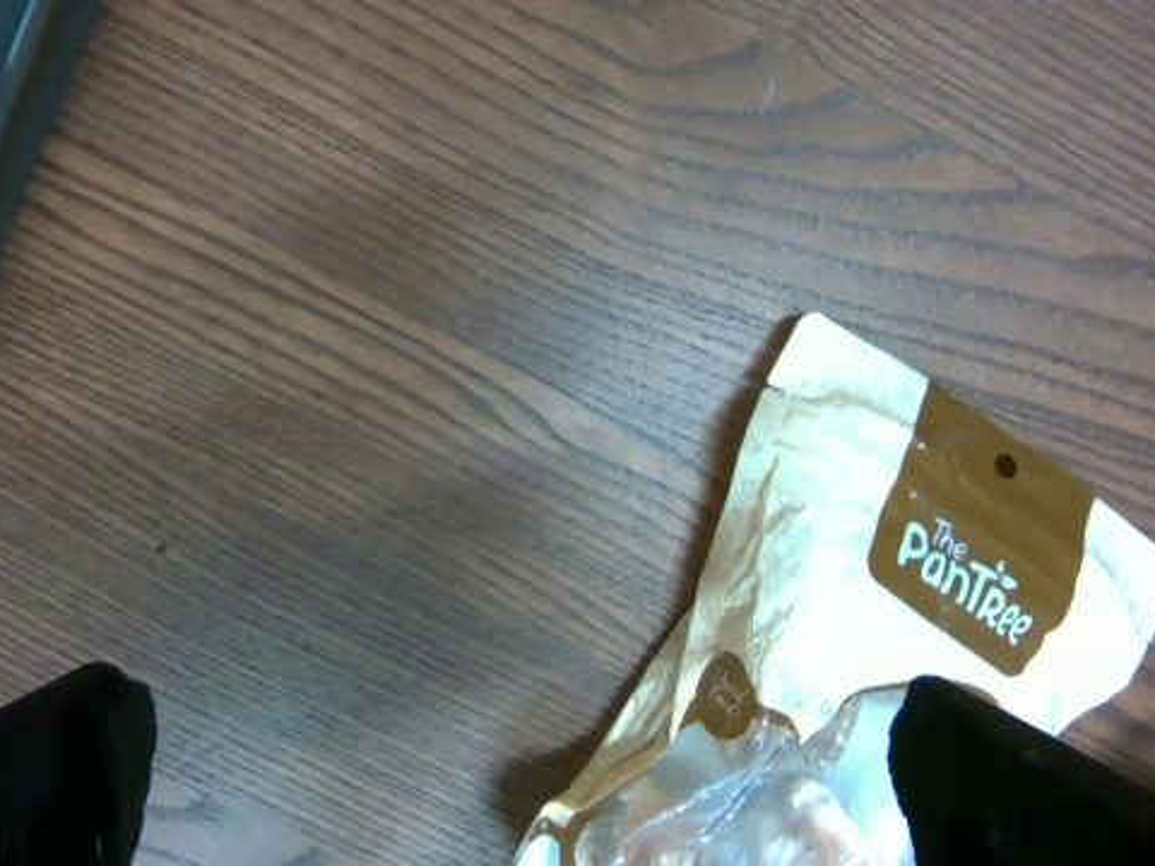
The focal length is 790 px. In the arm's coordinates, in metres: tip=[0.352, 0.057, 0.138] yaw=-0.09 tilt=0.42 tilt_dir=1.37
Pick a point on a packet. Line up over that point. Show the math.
Packet: pixel (922, 554)
Spot straight below the gripper: (487, 525)
Offset right in the picture: about 0.122 m
Offset up in the picture: about -0.003 m
Picture right, in the arm's axes = (cos(yaw), sin(yaw)) = (cos(-0.09), sin(-0.09)) = (0.996, -0.090)
Picture up, in the arm's axes = (-sin(yaw), cos(yaw)) = (0.090, 0.996)
Move = offset right * picture right + offset up * picture up = 0.122 * (0.996, -0.090) + (-0.003) * (0.090, 0.996) = (0.121, -0.014) m
Goal = tip + move = (0.352, 0.057) + (0.121, -0.014) = (0.473, 0.043) m
Distance to move = sqrt(0.121^2 + (-0.014)^2) = 0.122 m
Lined up to begin with (within 0.02 m)? 0.122 >= 0.02, so no
